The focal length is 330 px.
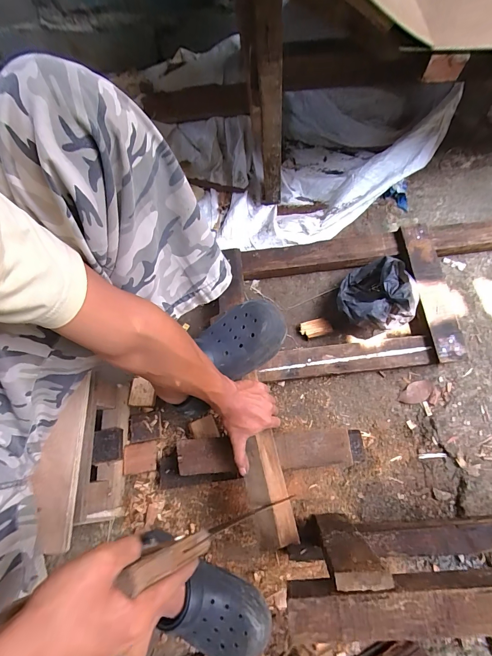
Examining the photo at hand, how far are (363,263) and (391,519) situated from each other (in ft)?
1.80

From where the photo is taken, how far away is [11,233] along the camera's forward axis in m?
0.23

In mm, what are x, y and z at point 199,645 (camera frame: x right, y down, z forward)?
(-77, 525, 544)

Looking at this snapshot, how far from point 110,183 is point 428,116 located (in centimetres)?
90.8

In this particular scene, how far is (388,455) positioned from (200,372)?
489 mm

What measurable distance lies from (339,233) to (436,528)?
65.2 centimetres

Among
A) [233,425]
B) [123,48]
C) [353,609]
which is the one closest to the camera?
[353,609]

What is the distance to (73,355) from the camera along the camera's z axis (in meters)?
0.38

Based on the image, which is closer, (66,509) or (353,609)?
(353,609)

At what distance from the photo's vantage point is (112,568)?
0.789 feet

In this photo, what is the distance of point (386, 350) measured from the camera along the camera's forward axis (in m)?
0.70

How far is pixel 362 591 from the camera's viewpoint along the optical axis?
13.63 inches

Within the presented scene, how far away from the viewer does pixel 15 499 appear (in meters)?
0.39

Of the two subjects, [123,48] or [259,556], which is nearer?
[259,556]

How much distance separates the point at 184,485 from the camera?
0.66 metres

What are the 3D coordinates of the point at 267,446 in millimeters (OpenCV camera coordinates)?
(38, 207, 577)

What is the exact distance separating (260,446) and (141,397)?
326 mm

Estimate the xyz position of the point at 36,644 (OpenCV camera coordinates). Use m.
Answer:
(-0.131, 0.198, 0.206)

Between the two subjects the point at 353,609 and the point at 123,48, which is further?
the point at 123,48

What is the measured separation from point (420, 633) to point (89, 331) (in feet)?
1.44

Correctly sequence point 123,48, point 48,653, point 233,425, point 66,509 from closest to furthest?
point 48,653 < point 66,509 < point 233,425 < point 123,48

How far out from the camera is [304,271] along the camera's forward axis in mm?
806

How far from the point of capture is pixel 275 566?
62.2 centimetres
